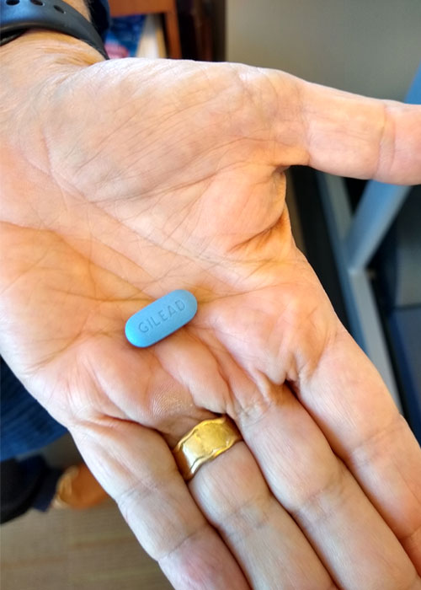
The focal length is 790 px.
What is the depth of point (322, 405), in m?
0.20
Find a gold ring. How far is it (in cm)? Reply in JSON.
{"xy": [205, 444], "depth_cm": 19.6}
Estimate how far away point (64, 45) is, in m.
0.23
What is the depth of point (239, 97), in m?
0.20
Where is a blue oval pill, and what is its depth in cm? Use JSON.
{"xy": [161, 318], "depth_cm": 19.4}
